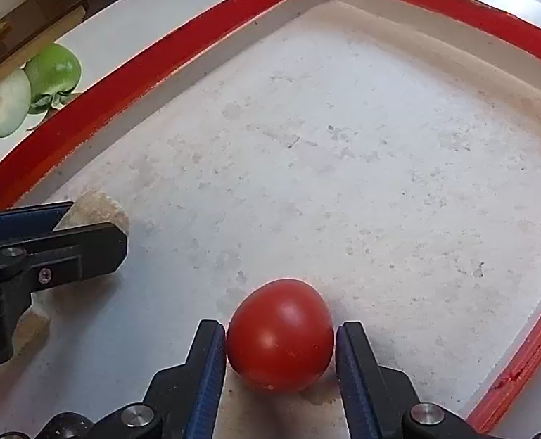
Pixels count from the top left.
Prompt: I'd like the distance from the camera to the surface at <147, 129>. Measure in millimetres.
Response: 209 millimeters.

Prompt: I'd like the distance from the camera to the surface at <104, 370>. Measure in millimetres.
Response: 143 millimeters.

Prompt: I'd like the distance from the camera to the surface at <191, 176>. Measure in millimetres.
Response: 185 millimeters.

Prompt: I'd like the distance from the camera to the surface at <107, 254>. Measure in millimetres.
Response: 148 millimeters.

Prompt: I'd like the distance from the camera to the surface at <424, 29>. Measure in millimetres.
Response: 208 millimeters.

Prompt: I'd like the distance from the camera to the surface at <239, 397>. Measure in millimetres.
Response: 130 millimeters.

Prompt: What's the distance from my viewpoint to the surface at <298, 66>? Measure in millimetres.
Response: 212 millimeters.

